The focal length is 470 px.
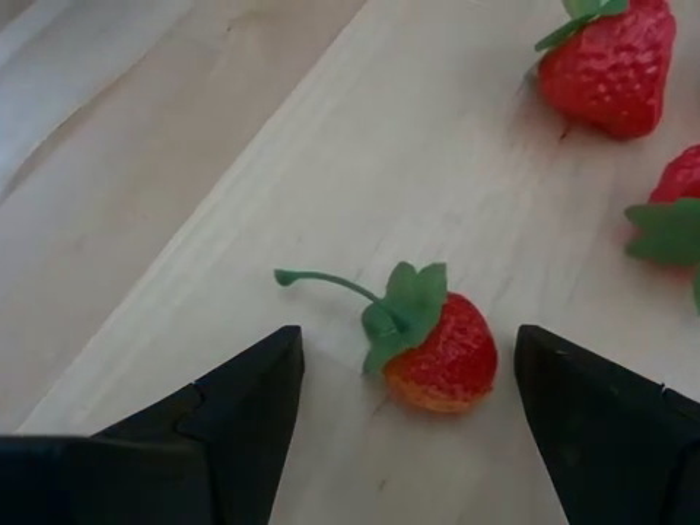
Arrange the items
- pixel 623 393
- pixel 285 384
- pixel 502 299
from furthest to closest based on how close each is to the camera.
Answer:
pixel 502 299 → pixel 285 384 → pixel 623 393

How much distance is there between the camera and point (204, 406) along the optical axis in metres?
0.07

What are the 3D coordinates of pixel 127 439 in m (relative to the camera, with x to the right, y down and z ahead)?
(-0.028, 0.022, 0.059)

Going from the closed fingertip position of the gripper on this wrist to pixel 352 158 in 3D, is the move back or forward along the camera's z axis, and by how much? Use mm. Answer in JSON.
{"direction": "forward", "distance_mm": 21}

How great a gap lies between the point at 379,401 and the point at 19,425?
81 mm

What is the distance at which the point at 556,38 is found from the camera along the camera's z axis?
0.12m

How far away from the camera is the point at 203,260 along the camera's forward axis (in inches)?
4.72

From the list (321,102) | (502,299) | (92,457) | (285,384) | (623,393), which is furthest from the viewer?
(321,102)

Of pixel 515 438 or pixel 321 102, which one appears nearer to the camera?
pixel 515 438

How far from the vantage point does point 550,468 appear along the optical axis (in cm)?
8.8

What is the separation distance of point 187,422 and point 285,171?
80 mm

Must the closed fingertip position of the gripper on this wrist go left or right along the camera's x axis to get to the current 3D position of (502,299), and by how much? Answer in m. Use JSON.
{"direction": "right", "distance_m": 0.026}

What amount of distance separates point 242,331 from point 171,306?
1.9 centimetres

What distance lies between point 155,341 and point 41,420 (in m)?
0.03

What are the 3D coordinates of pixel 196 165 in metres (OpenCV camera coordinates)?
(-0.042, -0.027, 0.130)

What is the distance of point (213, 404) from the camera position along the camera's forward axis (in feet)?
0.23

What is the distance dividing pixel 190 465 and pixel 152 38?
137 mm

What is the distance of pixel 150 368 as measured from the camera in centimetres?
11.0

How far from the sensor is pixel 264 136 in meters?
0.13

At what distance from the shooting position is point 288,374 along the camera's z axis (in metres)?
0.10

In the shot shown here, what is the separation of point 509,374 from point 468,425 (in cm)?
1.5

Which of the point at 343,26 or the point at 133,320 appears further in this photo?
the point at 343,26

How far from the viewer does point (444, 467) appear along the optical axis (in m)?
0.10

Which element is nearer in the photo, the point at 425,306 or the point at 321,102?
the point at 425,306

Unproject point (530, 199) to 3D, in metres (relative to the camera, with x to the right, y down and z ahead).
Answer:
(0.048, -0.017, 0.125)

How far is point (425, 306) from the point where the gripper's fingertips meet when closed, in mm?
16

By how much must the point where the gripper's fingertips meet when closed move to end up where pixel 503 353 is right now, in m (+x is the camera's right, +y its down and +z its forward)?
(0.025, 0.001, 0.001)
